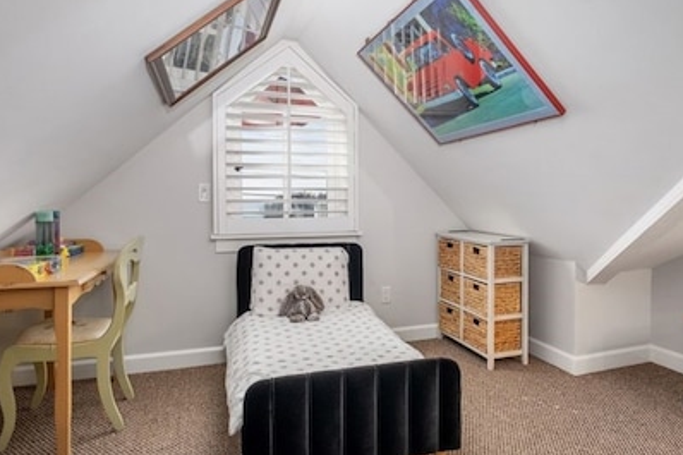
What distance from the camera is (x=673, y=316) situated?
3.10m

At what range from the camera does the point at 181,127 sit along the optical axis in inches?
131

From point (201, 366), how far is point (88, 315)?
0.76 m

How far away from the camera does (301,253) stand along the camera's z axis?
334 cm

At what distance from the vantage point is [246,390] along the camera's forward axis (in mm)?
1926

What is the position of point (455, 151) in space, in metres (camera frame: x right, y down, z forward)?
(0.73, -0.48, 3.03)

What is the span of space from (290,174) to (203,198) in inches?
23.6

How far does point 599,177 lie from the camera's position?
2.19m

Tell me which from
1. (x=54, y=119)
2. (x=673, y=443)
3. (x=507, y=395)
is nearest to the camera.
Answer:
(x=54, y=119)

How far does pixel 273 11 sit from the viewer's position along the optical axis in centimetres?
252

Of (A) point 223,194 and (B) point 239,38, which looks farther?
(A) point 223,194

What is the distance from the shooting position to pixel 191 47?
2157 mm

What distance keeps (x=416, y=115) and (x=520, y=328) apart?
1.62m

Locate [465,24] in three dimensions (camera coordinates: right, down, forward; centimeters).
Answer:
(54, -88, 204)

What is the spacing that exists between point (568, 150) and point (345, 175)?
176 cm

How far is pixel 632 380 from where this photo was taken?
2.96 meters

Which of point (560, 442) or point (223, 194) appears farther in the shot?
point (223, 194)

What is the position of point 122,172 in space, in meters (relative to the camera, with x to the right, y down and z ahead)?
(-1.36, -0.36, 3.25)

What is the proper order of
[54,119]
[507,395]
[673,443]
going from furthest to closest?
[507,395] > [673,443] > [54,119]

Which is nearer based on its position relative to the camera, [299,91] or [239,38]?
[239,38]

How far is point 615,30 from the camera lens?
1.56 m

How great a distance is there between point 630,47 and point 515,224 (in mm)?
1756

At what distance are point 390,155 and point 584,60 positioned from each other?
2.03 meters
